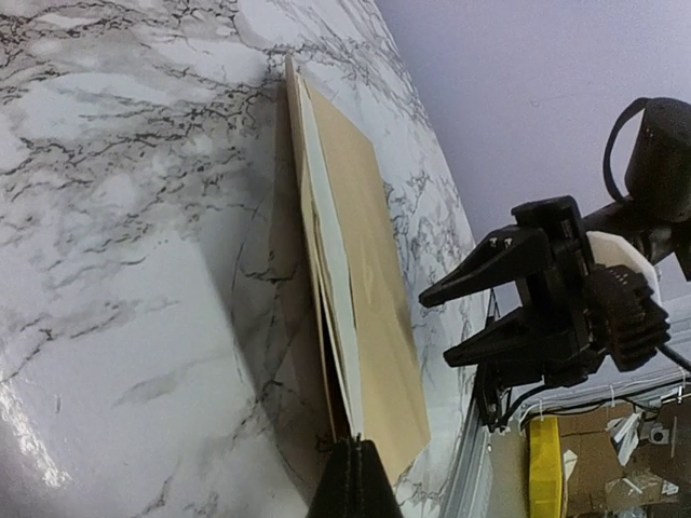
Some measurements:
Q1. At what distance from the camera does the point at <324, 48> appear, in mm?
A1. About 244 millimetres from the camera.

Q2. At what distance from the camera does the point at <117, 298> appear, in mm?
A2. About 80 millimetres from the camera.

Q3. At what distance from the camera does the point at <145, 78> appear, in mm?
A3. About 100 millimetres from the camera.

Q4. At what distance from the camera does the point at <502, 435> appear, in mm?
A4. About 444 millimetres from the camera.

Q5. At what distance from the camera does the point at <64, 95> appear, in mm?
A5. About 73 millimetres from the camera.

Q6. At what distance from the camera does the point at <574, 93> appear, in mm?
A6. About 477 millimetres from the camera.

